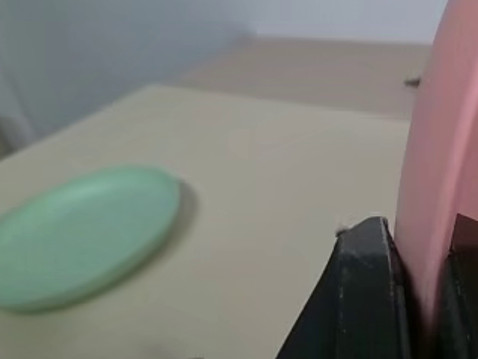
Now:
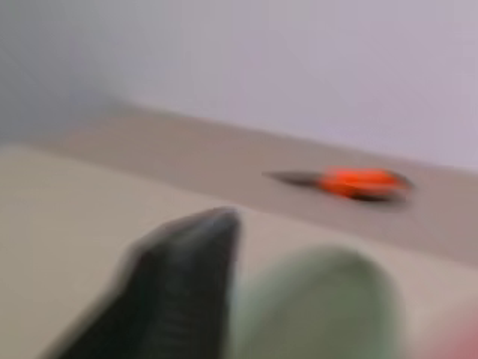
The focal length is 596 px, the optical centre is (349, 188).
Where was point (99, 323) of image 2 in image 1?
on the gripper
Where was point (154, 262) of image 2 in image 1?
on the gripper
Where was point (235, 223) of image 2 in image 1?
on the gripper
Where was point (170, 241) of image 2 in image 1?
on the gripper
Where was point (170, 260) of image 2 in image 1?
on the gripper
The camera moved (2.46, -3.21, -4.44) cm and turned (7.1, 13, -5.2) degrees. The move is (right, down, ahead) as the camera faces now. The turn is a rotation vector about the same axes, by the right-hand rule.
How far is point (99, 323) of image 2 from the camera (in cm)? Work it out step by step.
In image 1: it moves with the camera, so can't triangulate
Depth by eye ≈ 6.6 cm
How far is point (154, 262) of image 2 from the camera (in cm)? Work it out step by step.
In image 1: it moves with the camera, so can't triangulate
Depth by eye ≈ 7.5 cm
